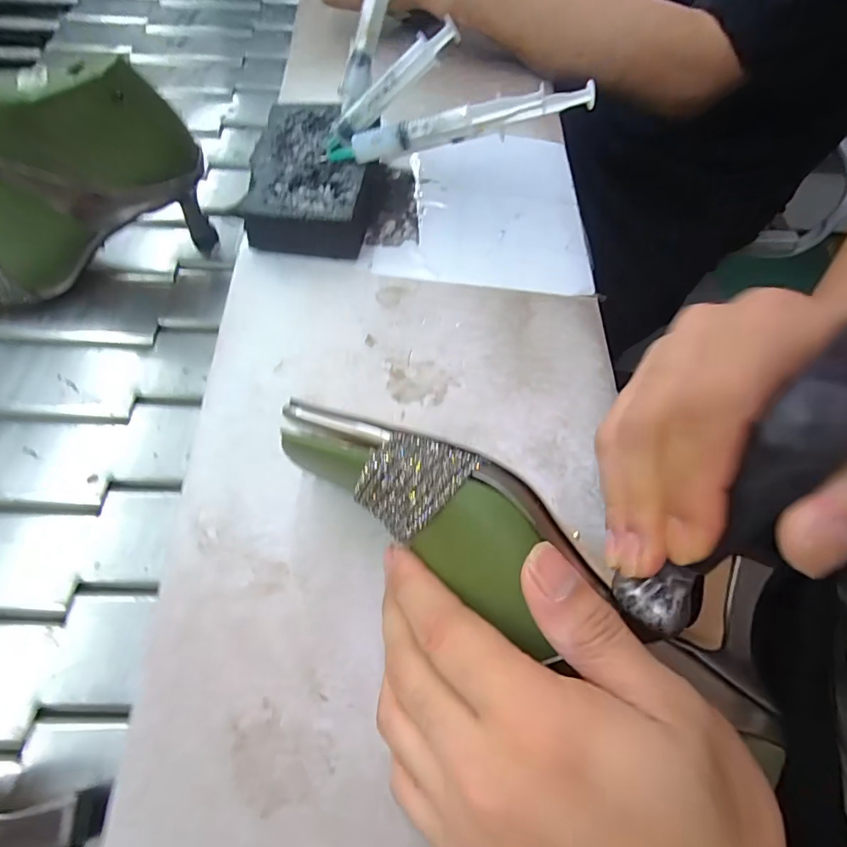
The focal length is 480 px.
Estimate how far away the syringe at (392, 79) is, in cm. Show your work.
Edge pixels: (326, 150), (453, 23)
True size ≈ 11.8 cm
Size in pixels = √((453 - 326)² + (150 - 23)²) = 180 px
Depth = focal length · true size / size in pixels = 480 · 11.8 / 180 = 31.5 cm
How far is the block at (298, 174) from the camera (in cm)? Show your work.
Edge pixels: (309, 103), (309, 256)
True size ≈ 11.1 cm
Size in pixels = 256 - 103 = 153 px
Depth = focal length · true size / size in pixels = 480 · 11.1 / 153 = 34.8 cm
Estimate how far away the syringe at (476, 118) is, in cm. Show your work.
Edge pixels: (325, 157), (596, 93)
True size ≈ 18.0 cm
Size in pixels = √((596 - 325)² + (157 - 93)²) = 278 px
Depth = focal length · true size / size in pixels = 480 · 18.0 / 278 = 31.1 cm
